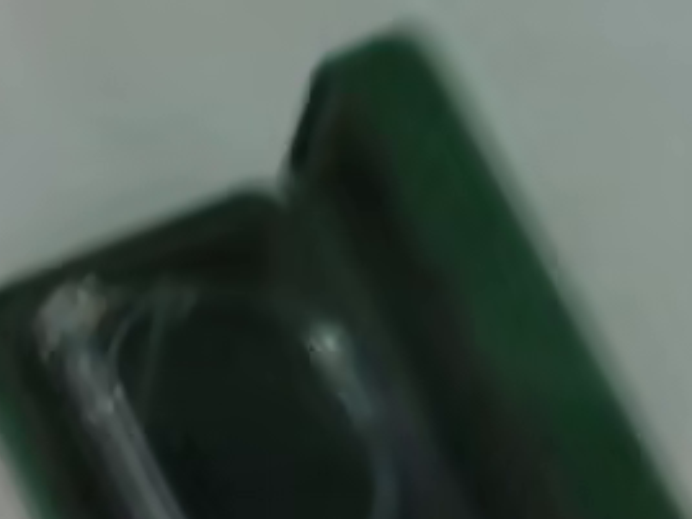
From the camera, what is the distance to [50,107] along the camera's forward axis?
0.283 metres

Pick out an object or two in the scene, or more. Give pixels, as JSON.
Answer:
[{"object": "case", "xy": [445, 205]}, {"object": "glasses", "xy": [246, 486]}]

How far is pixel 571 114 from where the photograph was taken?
0.325 meters

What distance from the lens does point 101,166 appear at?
28.3 cm

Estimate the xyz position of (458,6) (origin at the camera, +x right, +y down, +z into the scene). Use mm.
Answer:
(23, -53, 324)

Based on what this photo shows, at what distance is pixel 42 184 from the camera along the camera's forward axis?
10.97 inches

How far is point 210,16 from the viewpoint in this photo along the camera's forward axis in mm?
301

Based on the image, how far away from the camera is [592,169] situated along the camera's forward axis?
0.322m

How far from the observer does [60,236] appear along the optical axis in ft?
0.908

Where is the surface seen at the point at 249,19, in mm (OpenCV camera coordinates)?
(-19, -47, 304)

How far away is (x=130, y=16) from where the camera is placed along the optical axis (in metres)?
0.295
